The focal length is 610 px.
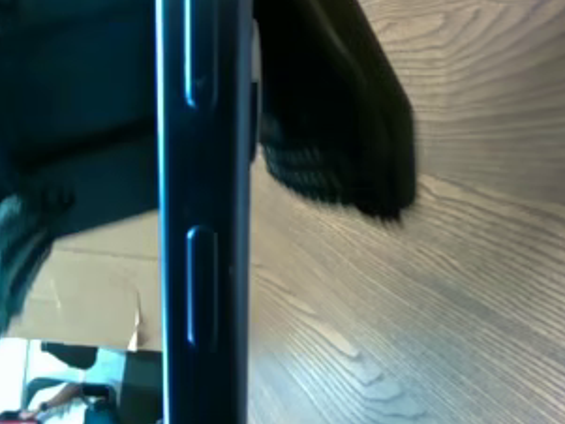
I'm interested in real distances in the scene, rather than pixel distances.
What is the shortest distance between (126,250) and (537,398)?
0.703 meters

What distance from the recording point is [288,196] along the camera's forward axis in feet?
2.363

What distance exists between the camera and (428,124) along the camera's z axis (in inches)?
19.01

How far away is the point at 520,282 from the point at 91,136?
0.309m

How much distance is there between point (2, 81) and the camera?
0.128 meters

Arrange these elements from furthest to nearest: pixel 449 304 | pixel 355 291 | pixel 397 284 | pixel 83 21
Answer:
pixel 355 291
pixel 397 284
pixel 449 304
pixel 83 21

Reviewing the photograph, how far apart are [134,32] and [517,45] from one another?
33.7cm

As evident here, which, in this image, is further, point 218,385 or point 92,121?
point 92,121

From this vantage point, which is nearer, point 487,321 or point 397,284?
point 487,321

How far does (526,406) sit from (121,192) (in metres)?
0.302

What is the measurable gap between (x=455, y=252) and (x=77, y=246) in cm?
65.0

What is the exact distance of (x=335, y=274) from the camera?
592mm

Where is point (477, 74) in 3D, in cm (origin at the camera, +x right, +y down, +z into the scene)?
(13.3, -9.5, 43.8)

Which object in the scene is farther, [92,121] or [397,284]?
[397,284]

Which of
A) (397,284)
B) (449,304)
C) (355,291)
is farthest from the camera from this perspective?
(355,291)

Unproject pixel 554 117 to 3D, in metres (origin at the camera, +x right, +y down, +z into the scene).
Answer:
(0.157, -0.055, 0.371)

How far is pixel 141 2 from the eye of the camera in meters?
0.128

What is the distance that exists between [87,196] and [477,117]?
347 mm

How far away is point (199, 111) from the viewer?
0.055m

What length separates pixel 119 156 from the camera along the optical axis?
141 mm

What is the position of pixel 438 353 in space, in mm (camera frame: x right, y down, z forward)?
(108, 100, 436)

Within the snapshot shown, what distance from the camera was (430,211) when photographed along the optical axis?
46.6 cm

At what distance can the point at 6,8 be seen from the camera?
0.122 meters
